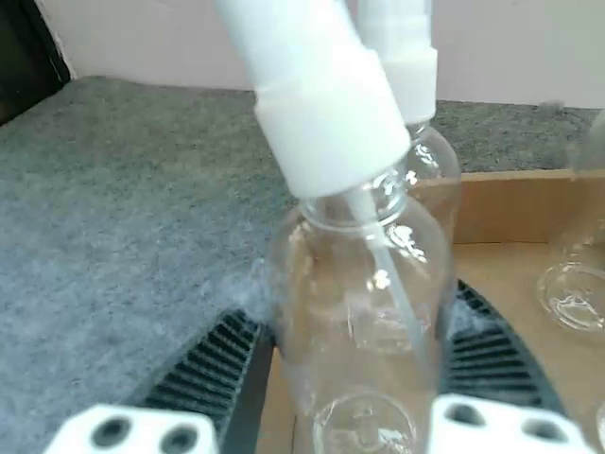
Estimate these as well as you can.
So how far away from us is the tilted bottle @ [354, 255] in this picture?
Looks like 8.6cm.
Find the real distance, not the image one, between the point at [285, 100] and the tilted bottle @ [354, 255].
Just about 3.5cm.
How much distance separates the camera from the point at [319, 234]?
Estimated at 8.6cm.
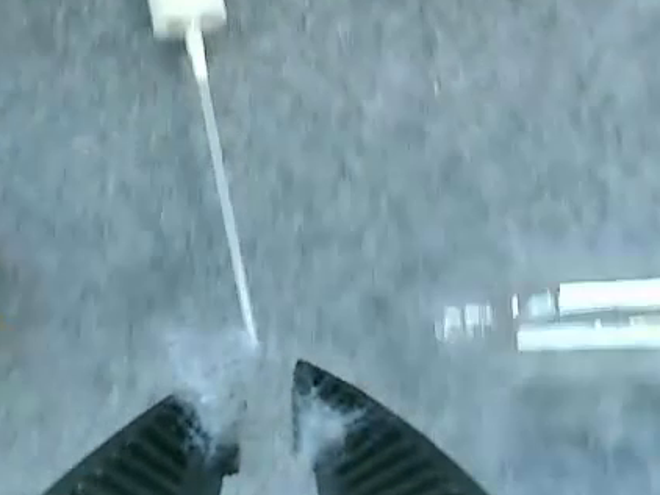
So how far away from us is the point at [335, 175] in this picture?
Looks like 23.5cm.
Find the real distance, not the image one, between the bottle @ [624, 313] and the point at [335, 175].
Just about 10.8cm.
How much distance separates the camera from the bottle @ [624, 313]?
Estimated at 24.7cm.
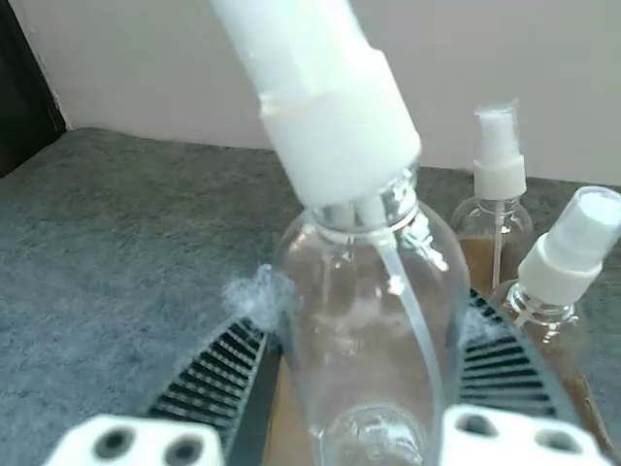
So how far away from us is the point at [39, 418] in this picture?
Looks like 25.4cm.
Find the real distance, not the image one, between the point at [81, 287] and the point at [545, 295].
Just about 31.0cm.
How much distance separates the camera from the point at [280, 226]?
Estimated at 36.4cm.
